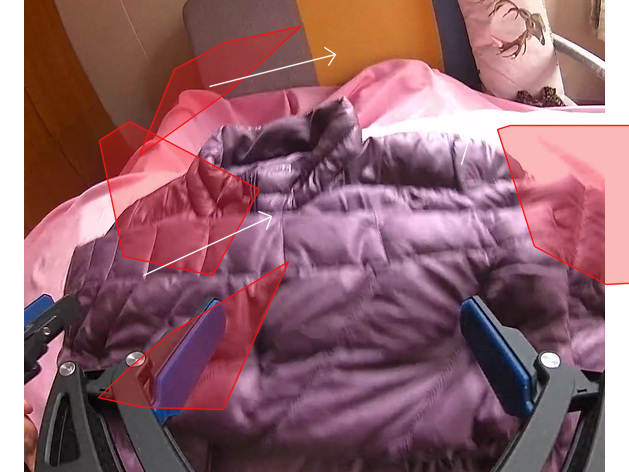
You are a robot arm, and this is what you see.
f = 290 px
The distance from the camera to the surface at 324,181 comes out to 0.234 metres.
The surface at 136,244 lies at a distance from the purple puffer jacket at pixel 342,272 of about 0.186 metres.
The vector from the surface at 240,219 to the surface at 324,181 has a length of 0.078 metres.
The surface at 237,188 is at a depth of 0.257 metres.
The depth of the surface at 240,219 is 0.196 metres.
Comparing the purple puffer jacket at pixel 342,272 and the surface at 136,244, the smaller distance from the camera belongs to the purple puffer jacket at pixel 342,272.
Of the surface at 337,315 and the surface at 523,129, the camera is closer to the surface at 337,315.
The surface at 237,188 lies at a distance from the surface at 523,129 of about 0.300 metres.
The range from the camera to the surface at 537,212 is 0.127 metres.
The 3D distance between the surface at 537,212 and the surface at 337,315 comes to 0.124 metres.
